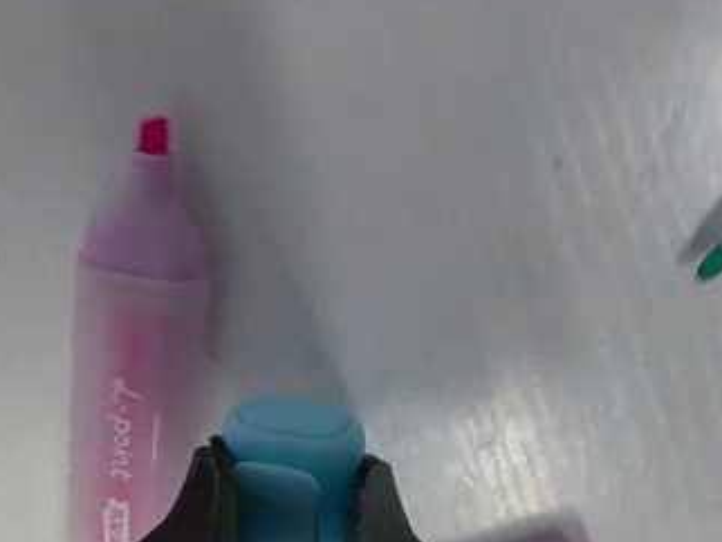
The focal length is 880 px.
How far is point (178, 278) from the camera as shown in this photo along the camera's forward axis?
0.154 metres

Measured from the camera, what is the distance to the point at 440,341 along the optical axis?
0.159 m

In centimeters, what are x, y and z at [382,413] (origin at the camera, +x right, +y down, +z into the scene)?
(0.4, 2.7, 16.4)

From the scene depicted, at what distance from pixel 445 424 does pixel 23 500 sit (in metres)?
0.090

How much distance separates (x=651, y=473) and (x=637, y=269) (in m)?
0.040

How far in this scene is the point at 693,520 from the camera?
165mm

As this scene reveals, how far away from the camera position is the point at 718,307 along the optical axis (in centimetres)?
15.2

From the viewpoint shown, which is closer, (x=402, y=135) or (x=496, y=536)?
(x=402, y=135)

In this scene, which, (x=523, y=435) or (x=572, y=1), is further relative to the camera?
(x=523, y=435)

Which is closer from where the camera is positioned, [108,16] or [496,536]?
[108,16]

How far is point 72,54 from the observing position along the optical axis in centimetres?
15.0

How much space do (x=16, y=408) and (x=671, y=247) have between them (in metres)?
0.127

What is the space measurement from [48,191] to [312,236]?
0.048 m

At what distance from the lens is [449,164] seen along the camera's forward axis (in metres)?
0.149

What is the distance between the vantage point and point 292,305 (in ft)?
0.523

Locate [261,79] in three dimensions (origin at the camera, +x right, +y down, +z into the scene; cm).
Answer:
(-1.6, -3.1, 14.8)

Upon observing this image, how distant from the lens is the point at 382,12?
143mm

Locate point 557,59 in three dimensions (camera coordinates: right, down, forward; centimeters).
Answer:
(3.1, -3.3, 14.3)

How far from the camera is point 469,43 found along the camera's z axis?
0.470 ft

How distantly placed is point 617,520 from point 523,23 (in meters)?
0.093

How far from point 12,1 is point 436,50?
70 mm
